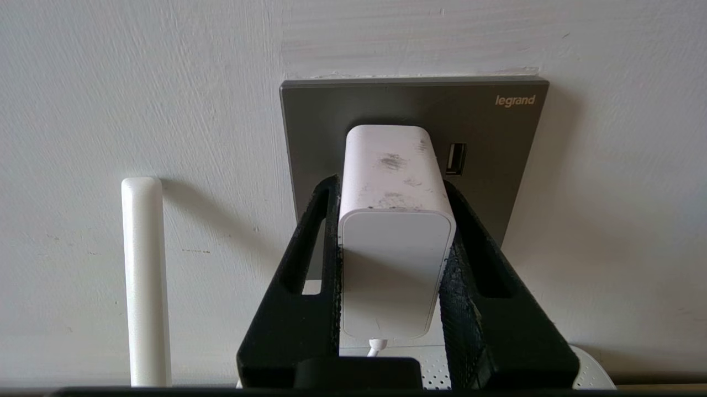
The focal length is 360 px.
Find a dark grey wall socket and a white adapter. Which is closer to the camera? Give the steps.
Dark grey wall socket: pixel (477, 112), depth ≈ 11.9 cm
White adapter: pixel (396, 218), depth ≈ 9.1 cm
Comparison: 9.1 < 11.9
Closer: white adapter
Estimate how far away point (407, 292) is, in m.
0.106
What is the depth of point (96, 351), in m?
0.223
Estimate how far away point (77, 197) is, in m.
0.156
